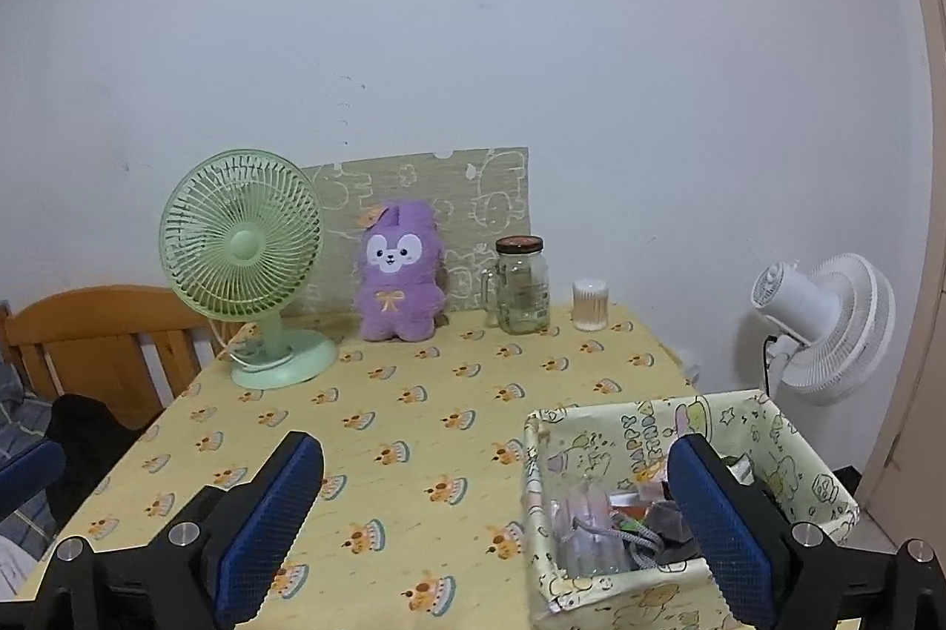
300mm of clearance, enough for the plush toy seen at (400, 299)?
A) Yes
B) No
A
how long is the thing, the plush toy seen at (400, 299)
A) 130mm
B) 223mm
B
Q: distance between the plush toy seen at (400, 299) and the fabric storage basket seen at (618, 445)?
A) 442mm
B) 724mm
A
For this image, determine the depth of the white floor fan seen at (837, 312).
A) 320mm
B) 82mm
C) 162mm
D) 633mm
D
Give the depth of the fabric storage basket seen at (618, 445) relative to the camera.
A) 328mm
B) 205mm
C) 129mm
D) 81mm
A
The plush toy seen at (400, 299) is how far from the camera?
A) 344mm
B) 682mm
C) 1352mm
B
